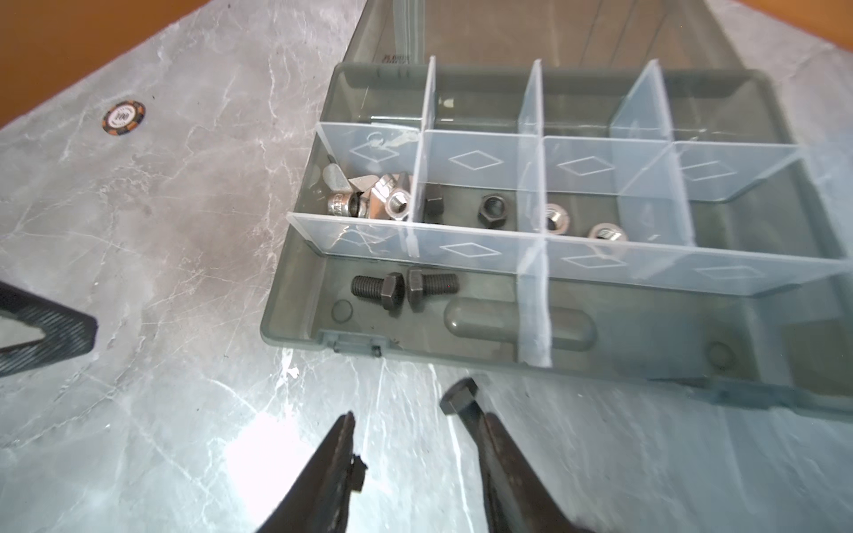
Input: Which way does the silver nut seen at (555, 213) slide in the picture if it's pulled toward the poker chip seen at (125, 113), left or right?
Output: Left
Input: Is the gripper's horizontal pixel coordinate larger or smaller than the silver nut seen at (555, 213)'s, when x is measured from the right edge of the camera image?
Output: Larger
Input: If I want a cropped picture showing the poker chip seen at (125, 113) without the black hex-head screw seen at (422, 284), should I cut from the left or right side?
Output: Right
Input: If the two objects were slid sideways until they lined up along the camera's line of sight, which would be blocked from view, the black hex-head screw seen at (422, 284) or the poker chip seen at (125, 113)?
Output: The poker chip
